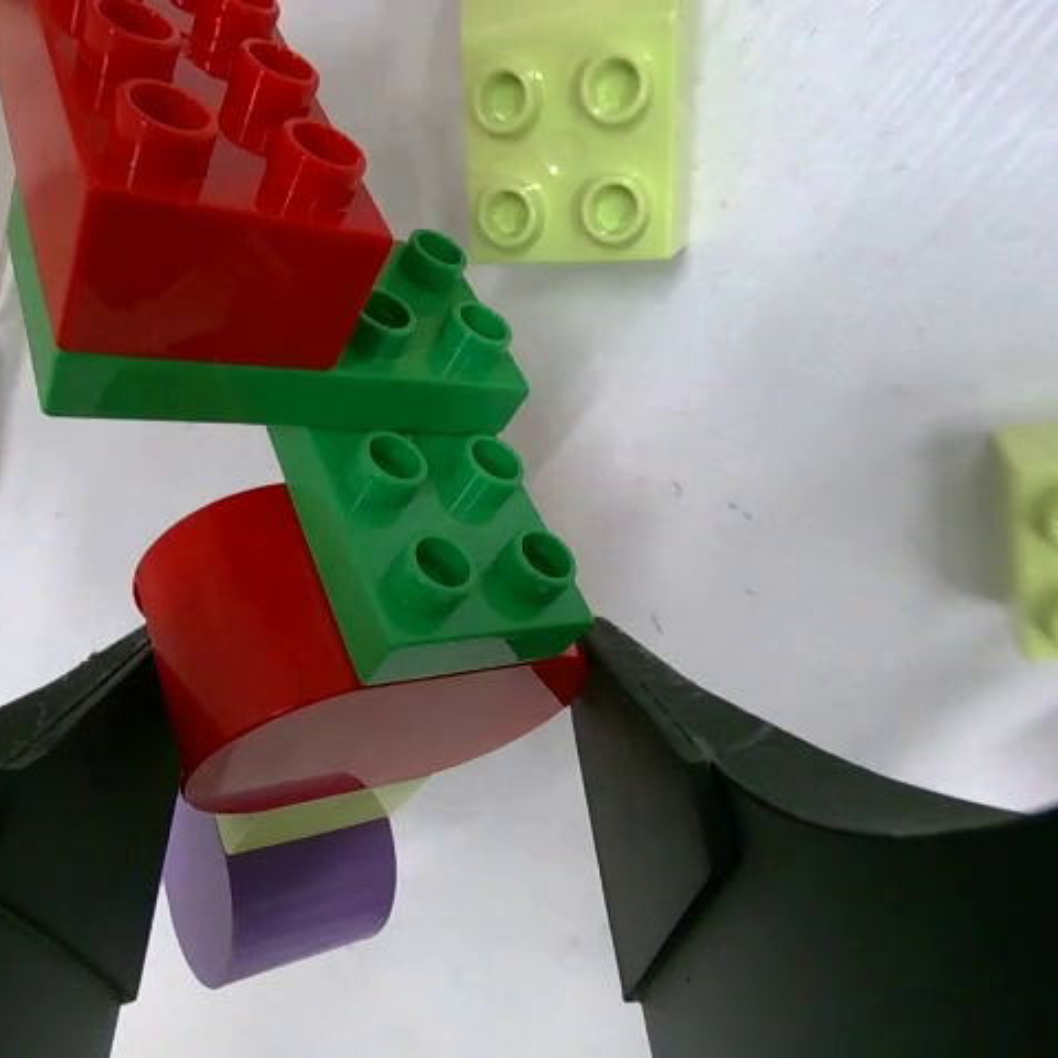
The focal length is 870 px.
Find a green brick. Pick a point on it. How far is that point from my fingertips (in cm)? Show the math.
Where the fingertips would meet: pixel (380, 635), depth ≈ 14.9 cm
Green brick: pixel (444, 571), depth ≈ 10.5 cm
Forward = object depth − fingertip depth = 10.5 − 14.9 = -4.4 cm
Right of the fingertips ≈ 0.9 cm
Down from the fingertips ≈ -1.2 cm
Distance = √(forward² + right² + down²) = √((-4.4)² + 0.9² + (-1.2)²) = 4.6 cm
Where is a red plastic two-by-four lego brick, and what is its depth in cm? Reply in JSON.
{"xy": [210, 225], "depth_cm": 8.3}
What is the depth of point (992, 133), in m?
0.119
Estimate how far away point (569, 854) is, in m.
0.204
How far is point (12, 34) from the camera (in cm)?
10.1
